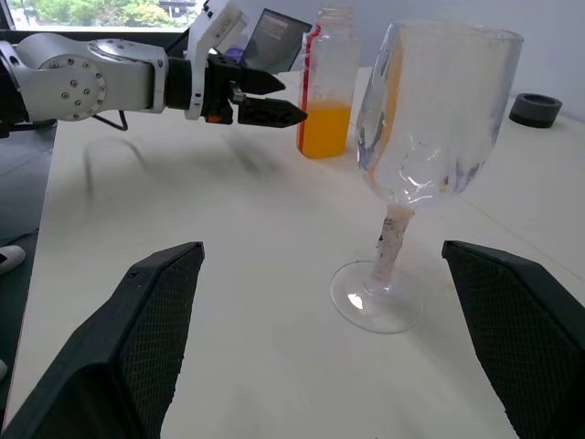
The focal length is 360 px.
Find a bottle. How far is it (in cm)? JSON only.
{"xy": [332, 46], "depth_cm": 36.4}
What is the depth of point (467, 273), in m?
0.092
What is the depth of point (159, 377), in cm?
7.1
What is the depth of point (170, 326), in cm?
7.7
